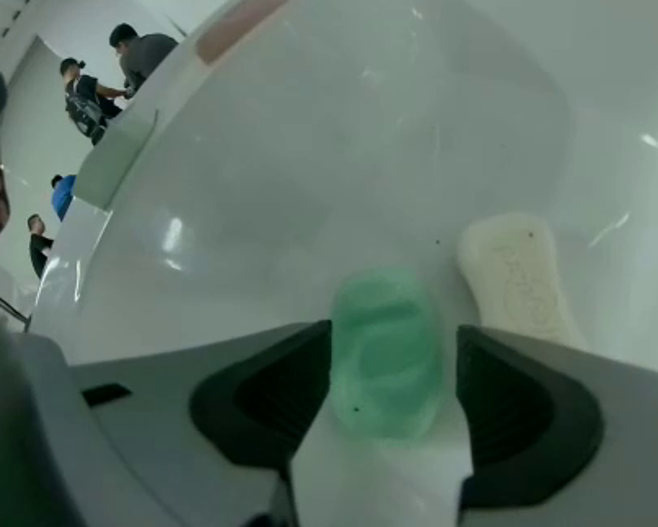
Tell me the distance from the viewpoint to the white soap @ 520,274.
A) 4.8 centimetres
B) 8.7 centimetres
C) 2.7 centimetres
B) 8.7 centimetres
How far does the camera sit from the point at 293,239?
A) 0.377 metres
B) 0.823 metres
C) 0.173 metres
C) 0.173 metres
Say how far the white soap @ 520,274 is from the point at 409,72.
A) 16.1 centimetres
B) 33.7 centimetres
A) 16.1 centimetres
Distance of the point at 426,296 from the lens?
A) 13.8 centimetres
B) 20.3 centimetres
A) 13.8 centimetres
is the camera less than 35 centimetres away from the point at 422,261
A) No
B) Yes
B) Yes
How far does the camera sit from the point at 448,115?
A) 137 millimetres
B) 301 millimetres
A) 137 millimetres
